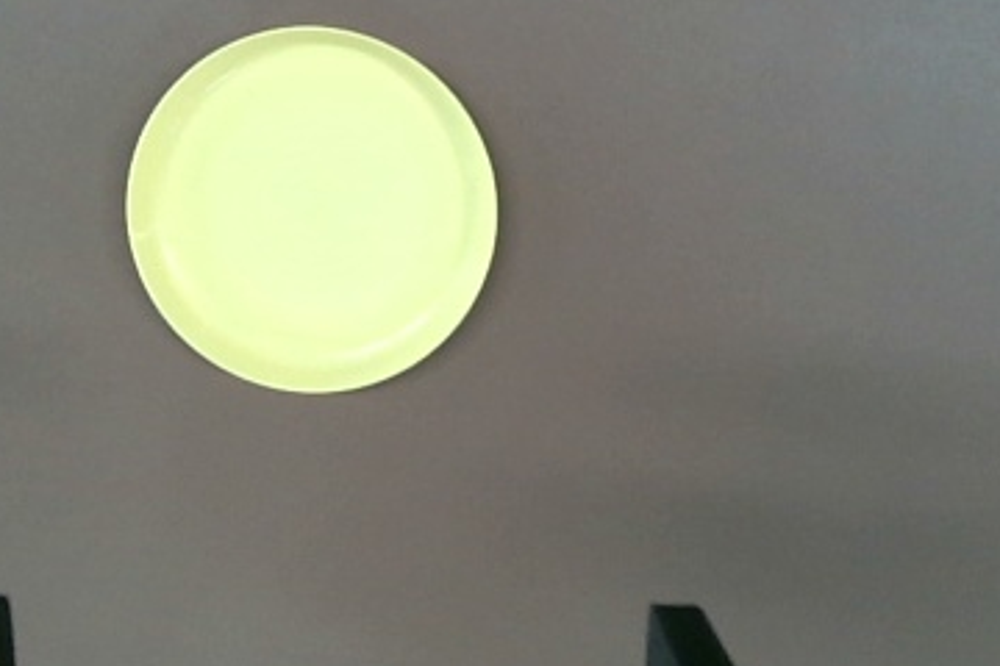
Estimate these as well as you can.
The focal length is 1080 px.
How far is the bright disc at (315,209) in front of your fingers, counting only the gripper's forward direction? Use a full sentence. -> The axial distance from the jaws to the bright disc at (315,209) is 39.2 cm.
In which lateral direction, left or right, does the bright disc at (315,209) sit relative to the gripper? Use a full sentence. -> Relative to the gripper, the bright disc at (315,209) is on the left.
